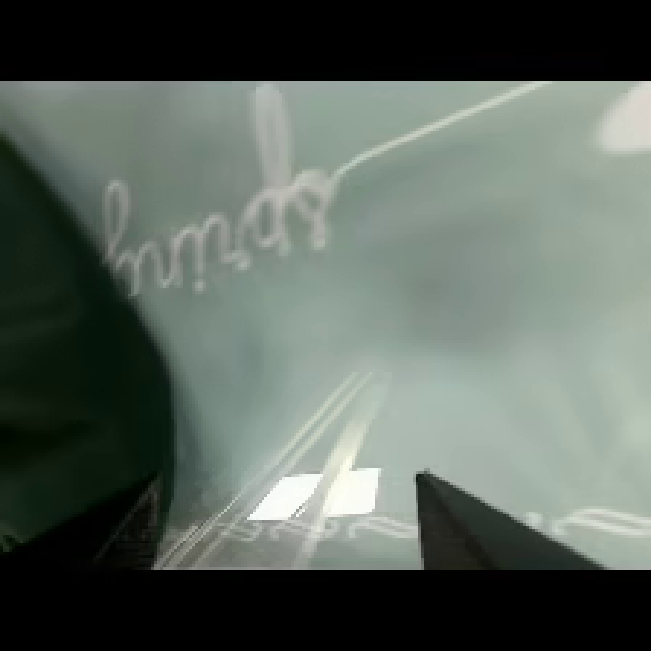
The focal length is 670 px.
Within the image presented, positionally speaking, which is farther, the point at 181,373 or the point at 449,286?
the point at 181,373

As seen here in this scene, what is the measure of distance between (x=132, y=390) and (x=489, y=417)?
14.3cm

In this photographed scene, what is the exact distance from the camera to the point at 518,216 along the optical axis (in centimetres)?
16.6

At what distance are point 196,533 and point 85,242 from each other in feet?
0.443

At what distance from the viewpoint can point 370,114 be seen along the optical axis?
172mm

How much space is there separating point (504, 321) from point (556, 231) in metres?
0.028

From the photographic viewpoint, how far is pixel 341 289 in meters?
0.200

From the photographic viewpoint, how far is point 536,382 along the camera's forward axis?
0.186 meters

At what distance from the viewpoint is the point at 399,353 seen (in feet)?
0.664

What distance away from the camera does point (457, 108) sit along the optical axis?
16.2 cm

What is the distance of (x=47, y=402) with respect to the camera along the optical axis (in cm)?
28.4

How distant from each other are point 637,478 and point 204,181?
0.152 metres

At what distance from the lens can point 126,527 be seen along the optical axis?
16.1 cm

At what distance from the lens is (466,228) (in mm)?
174

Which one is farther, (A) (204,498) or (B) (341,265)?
(A) (204,498)

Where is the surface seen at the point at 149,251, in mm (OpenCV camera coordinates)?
(-46, -38, 230)

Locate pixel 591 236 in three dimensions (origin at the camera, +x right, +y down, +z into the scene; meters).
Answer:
(0.075, -0.030, 0.161)

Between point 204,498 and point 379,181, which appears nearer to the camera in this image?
point 379,181

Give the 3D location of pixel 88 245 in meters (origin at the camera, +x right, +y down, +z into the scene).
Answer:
(-0.071, -0.042, 0.242)

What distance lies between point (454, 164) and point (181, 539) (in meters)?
0.208

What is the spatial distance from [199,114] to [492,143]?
0.281 ft
